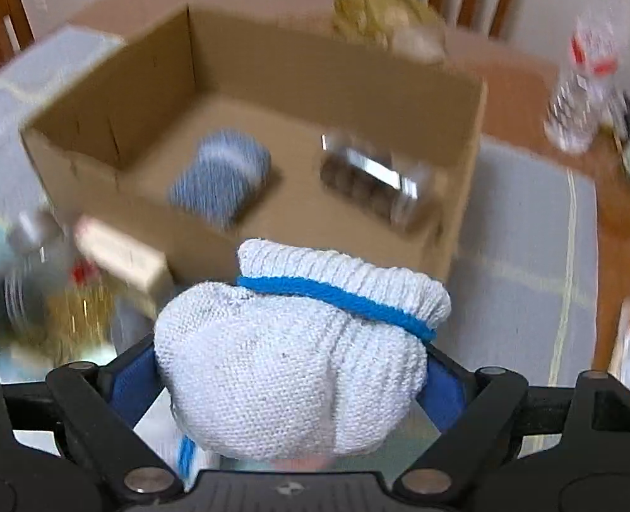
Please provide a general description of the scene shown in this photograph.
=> An open cardboard box stands on a wooden table partly covered by a grey cloth with pale stripes, and it contains a blue-grey knitted bundle and a clear container with dark contents. Various items, including a cream-coloured block or box, lie to the left, and a clear plastic bottle stands at the upper right. In the foreground, a black and blue gripper holds a rolled white knitted item with a blue band.
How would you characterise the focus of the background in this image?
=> Noticeably blurred.
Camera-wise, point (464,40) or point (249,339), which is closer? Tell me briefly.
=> Point (249,339), I think.
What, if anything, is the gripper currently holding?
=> The gripper is holding a rolled white knitted item, resembling a sock, with a blue band.
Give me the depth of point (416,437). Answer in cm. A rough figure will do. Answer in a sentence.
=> That's 28 cm.
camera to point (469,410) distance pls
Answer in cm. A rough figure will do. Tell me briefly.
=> About 8 cm.
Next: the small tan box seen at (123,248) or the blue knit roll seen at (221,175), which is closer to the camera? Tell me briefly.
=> Going with the small tan box.
